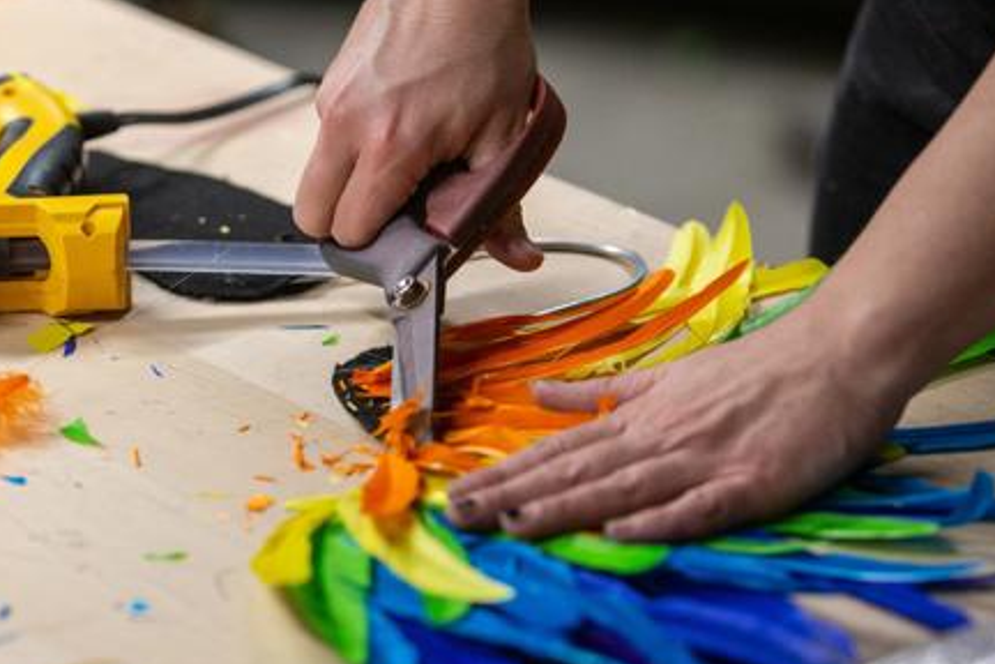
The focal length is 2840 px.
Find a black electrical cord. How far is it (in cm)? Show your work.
Position in the image: (199, 111)
Edges: (84, 130), (318, 81)
Span in the image = √((318 - 84)² + (130 - 81)²) = 239 px
True span ≈ 11.5 cm
Depth = focal length × true span / span in the image = 2840 × 11.5 / 239 = 136.7 cm
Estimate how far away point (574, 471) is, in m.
1.066
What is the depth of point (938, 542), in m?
1.066
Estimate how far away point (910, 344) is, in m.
1.061
